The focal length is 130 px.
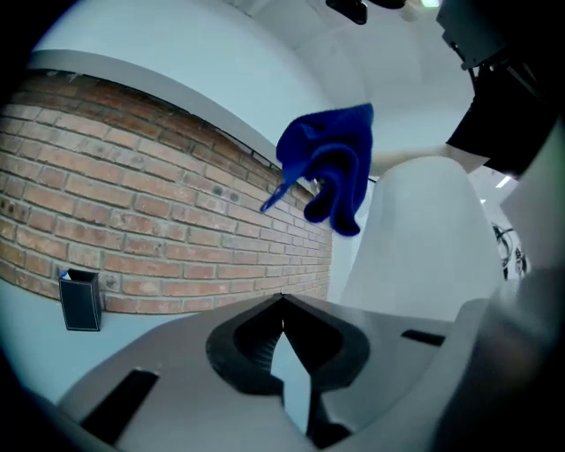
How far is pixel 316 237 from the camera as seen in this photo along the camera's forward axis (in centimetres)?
102.5

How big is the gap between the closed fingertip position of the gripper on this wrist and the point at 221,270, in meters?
0.43

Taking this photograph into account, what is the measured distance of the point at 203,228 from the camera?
0.42 meters

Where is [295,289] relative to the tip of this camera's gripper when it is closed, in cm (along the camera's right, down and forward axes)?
(7.9, 33.9, 68.5)

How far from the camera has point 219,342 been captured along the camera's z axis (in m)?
0.05

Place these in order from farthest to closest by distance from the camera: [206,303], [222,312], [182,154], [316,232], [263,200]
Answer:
1. [316,232]
2. [263,200]
3. [206,303]
4. [182,154]
5. [222,312]

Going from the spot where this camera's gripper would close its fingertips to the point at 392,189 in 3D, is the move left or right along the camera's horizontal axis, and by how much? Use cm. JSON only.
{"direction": "right", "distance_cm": 11.7}

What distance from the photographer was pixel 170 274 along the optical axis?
12.98 inches

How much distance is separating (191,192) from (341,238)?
4.095 feet

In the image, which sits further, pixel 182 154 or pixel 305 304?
pixel 182 154

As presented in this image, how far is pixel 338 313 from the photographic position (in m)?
0.07

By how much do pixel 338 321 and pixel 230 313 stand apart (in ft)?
0.21

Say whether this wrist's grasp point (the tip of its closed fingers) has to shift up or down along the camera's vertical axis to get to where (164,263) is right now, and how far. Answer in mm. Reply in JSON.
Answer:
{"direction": "down", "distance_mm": 57}

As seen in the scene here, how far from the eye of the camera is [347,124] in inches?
2.88

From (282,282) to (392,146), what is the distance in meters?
1.75

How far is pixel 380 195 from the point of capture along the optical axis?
0.14m

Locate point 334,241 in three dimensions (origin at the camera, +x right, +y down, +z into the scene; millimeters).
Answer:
(529, 144, 1282)

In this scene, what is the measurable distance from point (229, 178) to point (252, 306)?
52.0 centimetres

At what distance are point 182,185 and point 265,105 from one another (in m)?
0.49

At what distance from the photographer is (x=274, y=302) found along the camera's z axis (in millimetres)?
95

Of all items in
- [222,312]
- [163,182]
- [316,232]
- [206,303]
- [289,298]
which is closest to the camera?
[222,312]

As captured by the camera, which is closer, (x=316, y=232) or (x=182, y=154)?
(x=182, y=154)

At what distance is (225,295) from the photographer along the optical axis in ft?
1.51

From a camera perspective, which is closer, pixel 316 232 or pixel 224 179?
pixel 224 179

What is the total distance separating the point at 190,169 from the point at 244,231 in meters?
0.31

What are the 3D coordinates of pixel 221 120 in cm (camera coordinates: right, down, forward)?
(-21.6, -38.3, 37.8)

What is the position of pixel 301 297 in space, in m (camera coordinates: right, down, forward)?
(0.016, 0.057, 0.100)
